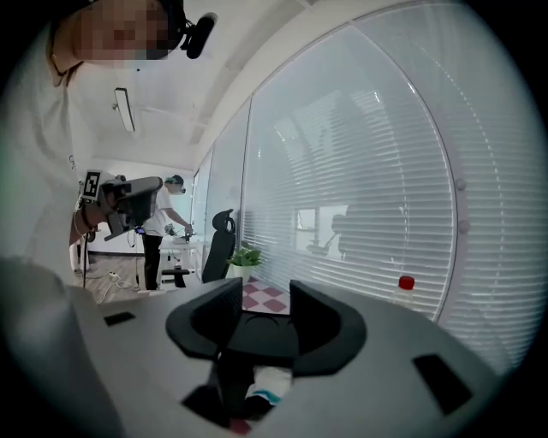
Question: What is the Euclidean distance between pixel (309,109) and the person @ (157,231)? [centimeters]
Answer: roughly 176.8 cm

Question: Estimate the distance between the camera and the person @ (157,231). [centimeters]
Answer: roughly 120.4 cm

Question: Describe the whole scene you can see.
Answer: Your black gripper is in the foreground over a pale surface, with a pink and white checked pattern just beyond it. A person in a white top is close by on the left, and another person in a cap stands at a table further back, near a black office chair. Large glass panels with white blinds run along the right side.

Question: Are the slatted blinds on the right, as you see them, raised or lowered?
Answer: Lowered

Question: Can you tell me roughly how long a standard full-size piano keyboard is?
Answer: A standard 88-key piano keyboard is about 1.2 metres long.

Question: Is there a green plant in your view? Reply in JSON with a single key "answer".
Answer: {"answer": "yes"}

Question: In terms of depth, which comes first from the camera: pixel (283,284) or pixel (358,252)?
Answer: pixel (358,252)

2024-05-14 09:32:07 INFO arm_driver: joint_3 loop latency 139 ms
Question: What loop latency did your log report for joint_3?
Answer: 139 ms

